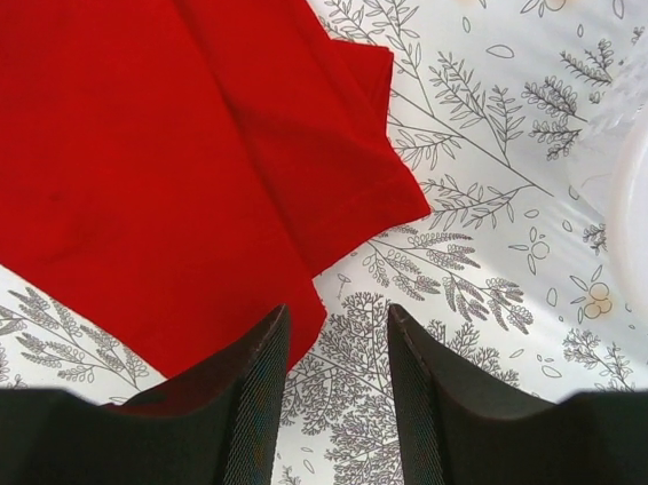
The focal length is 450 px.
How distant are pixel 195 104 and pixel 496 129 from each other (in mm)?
124

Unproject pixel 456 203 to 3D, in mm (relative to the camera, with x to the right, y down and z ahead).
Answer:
(58, -17, 196)

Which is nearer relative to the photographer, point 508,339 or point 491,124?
point 491,124

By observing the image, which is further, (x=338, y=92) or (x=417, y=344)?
(x=338, y=92)

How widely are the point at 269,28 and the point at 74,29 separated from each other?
0.231ft

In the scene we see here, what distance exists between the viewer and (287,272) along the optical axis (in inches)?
7.68

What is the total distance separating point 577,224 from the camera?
0.198 meters

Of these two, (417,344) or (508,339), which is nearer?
(417,344)

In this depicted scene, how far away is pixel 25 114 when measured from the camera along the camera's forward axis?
179mm

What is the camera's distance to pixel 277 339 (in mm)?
120

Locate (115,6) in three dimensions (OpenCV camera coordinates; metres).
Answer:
(-0.074, -0.084, 0.163)

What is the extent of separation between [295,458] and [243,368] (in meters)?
0.155

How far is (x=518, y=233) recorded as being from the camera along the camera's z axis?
19.9 cm

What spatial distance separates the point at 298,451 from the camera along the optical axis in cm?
22.1

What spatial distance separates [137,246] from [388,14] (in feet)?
0.462

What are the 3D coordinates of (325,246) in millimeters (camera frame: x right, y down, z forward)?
(1, 2, 195)

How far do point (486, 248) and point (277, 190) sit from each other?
96 mm

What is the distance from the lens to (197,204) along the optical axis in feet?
0.619

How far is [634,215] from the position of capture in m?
0.090

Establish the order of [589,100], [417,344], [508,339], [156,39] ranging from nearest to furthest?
[417,344] < [156,39] < [589,100] < [508,339]

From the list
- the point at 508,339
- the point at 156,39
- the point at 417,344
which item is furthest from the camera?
the point at 508,339

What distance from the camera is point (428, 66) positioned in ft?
0.606

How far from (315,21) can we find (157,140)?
0.250 ft
